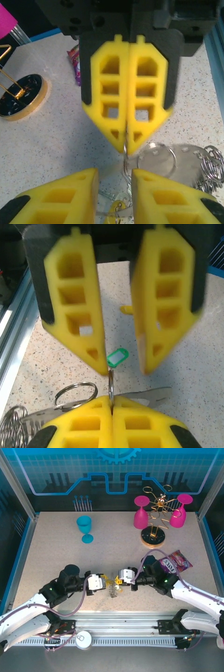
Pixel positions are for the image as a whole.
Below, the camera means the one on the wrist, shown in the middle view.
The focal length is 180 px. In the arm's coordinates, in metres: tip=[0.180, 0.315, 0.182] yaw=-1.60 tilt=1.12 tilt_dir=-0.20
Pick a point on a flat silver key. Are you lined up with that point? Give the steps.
Flat silver key: at (151, 394)
Going straight down, the gripper lands at: (66, 443)
Error right in the image: about 0.126 m
Error up in the image: about 0.074 m
Image right, in the arm's axes = (cos(yaw), sin(yaw)) = (cos(-1.60), sin(-1.60)) = (-0.029, -1.000)
Image up, in the arm's axes = (-sin(yaw), cos(yaw)) = (1.000, -0.029)
Move = error right * image right + error up * image up = 0.126 * (-0.029, -1.000) + 0.074 * (1.000, -0.029) = (0.070, -0.128) m
New position = tip + move = (0.180, 0.315) + (0.070, -0.128) = (0.250, 0.187) m
Length of the move = sqrt(0.070^2 + (-0.128)^2) = 0.146 m
Lined up (within 0.02 m)? 0.146 >= 0.02, so no
